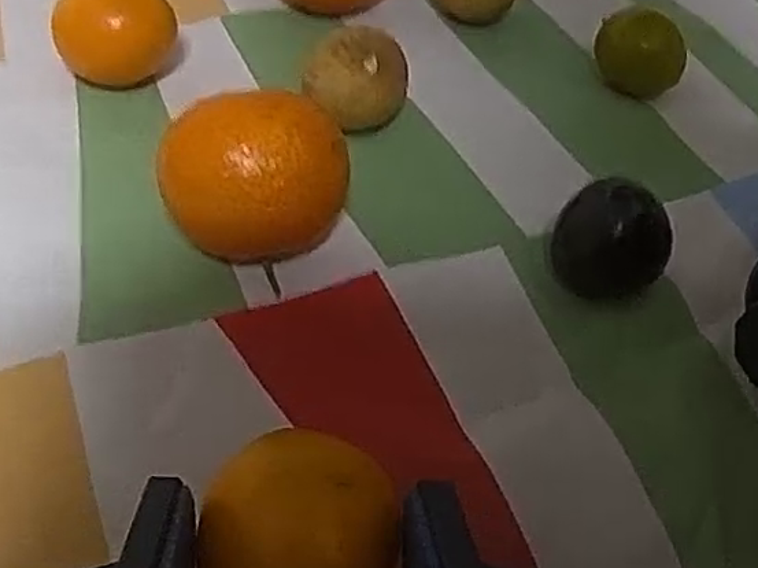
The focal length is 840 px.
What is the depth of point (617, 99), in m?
0.238
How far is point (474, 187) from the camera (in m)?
0.208
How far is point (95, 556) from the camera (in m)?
0.141
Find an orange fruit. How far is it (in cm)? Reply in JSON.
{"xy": [295, 554], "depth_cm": 11.2}
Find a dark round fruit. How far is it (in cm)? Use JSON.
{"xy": [616, 232], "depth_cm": 17.3}
